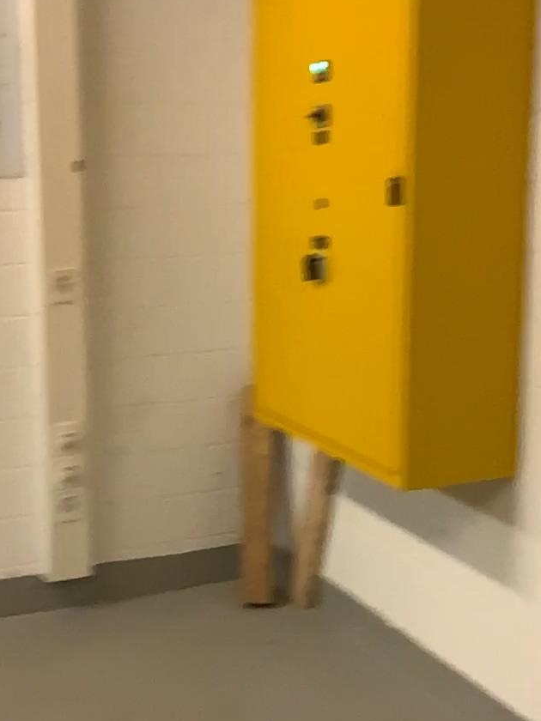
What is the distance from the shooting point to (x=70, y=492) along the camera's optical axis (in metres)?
4.02

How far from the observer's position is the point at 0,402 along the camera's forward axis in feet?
12.9

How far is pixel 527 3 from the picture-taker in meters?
2.90

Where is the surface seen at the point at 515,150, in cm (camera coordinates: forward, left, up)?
(294, -53, 45)

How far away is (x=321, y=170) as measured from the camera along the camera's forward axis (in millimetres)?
3202

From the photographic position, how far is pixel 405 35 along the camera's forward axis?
2.81 metres

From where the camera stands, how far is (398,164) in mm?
2864

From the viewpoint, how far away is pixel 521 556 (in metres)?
3.13

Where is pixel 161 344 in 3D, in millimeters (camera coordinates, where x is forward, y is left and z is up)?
(4111, 326, 49)

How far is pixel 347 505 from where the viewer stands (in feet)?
12.7

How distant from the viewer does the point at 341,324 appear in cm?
318

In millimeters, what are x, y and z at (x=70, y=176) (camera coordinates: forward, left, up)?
(3850, 555, 512)
